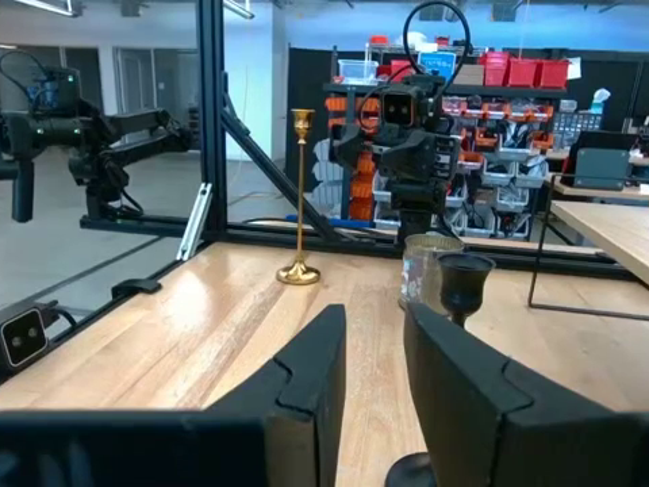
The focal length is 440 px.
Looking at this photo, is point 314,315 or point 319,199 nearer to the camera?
point 314,315

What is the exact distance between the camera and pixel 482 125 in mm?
2234

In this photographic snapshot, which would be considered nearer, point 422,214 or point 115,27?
point 422,214

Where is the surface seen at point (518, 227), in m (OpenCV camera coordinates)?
(1.011, -0.081, 2.241)

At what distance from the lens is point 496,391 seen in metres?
0.062

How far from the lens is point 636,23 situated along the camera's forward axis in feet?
12.661

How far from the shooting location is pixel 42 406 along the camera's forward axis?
1.179 feet

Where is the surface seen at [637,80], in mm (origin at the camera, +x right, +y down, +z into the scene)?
(2771, -1443, 3767)

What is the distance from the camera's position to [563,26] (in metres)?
4.028

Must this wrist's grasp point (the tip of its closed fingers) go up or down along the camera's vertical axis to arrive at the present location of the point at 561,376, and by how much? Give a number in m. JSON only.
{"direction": "down", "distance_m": 0.115}

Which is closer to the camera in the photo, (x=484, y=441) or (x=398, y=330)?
(x=484, y=441)

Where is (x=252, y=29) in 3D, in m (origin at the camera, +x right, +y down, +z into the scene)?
(-0.664, -1.969, 3.991)

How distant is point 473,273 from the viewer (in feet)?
0.744

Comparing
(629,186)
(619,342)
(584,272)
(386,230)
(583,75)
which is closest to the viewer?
(619,342)

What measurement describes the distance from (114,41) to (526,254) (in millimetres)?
4700

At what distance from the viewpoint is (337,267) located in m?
0.708

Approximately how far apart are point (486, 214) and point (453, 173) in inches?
74.17

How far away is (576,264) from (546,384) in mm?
763

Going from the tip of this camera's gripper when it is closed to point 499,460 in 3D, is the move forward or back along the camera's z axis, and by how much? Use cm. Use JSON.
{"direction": "back", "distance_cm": 5.2}

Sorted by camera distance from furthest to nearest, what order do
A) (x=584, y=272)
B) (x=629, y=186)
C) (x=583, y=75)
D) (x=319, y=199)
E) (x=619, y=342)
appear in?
(x=583, y=75), (x=319, y=199), (x=629, y=186), (x=584, y=272), (x=619, y=342)

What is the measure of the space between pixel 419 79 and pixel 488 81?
1.760 m

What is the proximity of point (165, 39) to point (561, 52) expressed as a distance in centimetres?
381.2

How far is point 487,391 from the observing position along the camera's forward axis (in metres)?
0.062

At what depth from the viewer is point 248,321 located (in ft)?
1.700

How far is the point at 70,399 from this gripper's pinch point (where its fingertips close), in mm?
365

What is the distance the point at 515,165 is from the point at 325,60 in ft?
6.953

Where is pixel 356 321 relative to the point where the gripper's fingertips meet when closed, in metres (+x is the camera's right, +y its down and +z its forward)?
(0.026, 0.076, 0.419)
